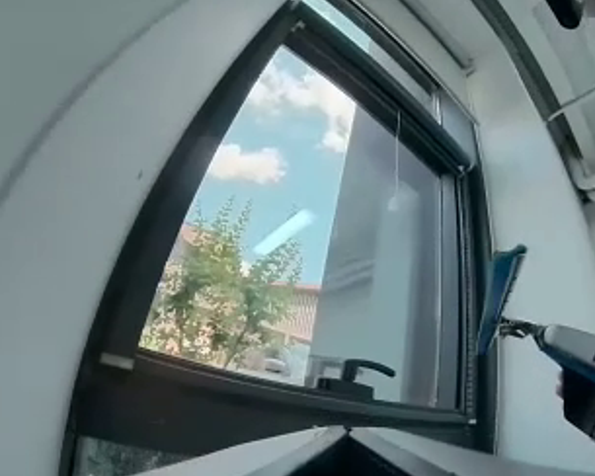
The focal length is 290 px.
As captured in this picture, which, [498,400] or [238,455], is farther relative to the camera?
[498,400]

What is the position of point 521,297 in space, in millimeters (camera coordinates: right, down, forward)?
(549, 133, 588)

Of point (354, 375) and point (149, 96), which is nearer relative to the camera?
point (149, 96)

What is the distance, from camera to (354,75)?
2.268ft

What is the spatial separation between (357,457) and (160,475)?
63 mm

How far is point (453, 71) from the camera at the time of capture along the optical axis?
1.039 meters

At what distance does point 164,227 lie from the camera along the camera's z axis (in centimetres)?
32.9

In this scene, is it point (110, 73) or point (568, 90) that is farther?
point (568, 90)

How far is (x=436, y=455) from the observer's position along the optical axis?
68 millimetres

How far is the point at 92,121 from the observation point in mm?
271

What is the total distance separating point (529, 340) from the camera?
522 mm

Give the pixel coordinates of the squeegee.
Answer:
(500, 295)

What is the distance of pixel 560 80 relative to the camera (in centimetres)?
111.1

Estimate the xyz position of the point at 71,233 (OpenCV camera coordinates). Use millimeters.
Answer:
(-198, -10, 234)

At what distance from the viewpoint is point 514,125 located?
0.833 metres

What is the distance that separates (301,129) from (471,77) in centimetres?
101.7

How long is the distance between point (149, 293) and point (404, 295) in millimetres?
653

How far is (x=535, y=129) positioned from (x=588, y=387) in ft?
2.961
